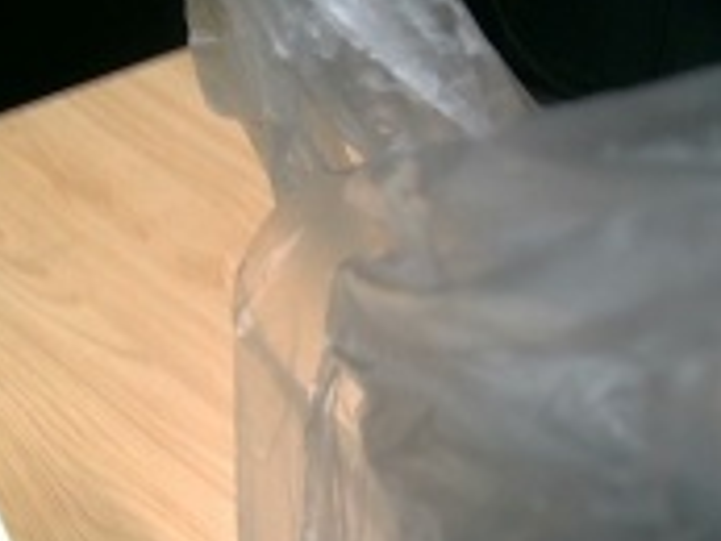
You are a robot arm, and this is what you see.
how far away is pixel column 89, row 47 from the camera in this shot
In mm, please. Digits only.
1248
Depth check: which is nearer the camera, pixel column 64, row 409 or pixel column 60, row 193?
pixel column 64, row 409
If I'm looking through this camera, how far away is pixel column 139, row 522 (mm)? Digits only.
415
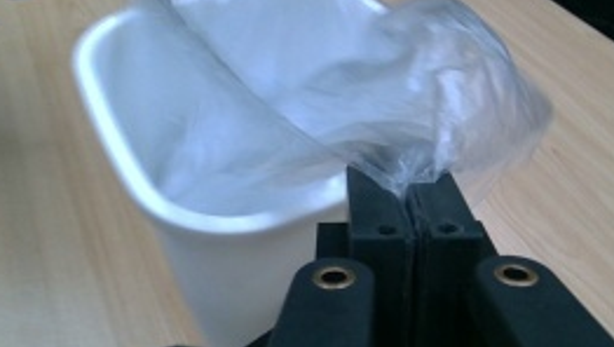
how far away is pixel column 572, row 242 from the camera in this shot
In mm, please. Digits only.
331
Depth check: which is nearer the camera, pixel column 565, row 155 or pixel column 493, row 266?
pixel column 493, row 266
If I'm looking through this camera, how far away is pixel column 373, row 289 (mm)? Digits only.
69
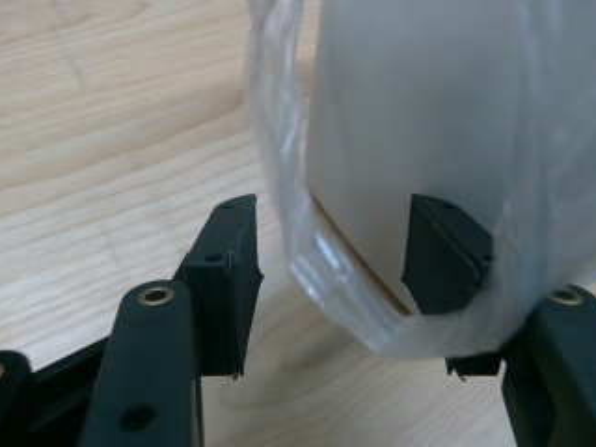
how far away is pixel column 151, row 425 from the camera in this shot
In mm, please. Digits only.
47
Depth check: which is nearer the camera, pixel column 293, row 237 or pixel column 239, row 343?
pixel column 239, row 343
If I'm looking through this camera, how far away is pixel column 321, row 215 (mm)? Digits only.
178
